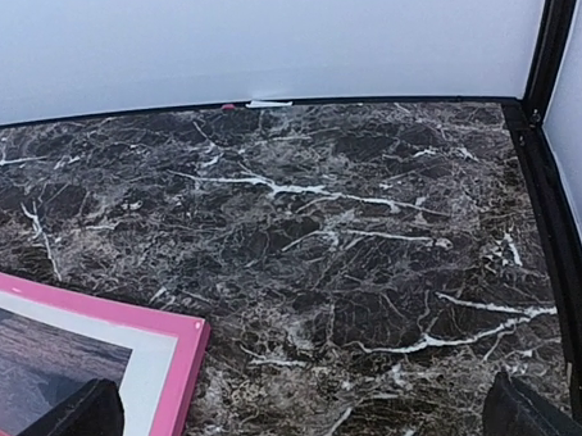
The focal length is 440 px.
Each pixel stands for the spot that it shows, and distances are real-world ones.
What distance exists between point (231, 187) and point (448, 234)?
0.242 metres

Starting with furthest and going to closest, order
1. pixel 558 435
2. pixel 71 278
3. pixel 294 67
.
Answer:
pixel 294 67
pixel 71 278
pixel 558 435

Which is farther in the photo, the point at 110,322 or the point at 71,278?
the point at 71,278

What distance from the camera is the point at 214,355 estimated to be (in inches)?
14.87

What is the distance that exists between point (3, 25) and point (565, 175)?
0.822 meters

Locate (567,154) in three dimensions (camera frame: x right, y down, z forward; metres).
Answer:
(0.342, -0.074, 0.466)

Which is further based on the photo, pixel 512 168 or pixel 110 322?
pixel 512 168

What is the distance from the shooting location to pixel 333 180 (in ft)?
1.578

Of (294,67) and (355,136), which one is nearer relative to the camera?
(355,136)

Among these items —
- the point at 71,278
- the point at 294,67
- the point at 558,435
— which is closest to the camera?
the point at 558,435

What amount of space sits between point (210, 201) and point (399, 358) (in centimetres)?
26.4

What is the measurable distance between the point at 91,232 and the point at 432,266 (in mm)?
380

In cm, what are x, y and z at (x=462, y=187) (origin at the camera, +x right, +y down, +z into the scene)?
(18.4, -3.1, 44.9)

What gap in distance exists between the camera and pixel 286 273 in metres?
0.420

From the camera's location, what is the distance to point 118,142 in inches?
22.71

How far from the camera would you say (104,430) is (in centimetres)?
8.9

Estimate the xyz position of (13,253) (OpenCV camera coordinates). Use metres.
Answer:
(-0.354, 0.050, 0.485)

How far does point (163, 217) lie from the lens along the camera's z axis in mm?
485

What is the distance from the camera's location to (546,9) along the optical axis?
1.406 feet

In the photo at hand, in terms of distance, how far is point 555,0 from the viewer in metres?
0.404

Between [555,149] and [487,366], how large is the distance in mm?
327

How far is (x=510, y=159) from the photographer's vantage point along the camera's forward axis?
46.2 cm

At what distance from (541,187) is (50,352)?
55.3 centimetres
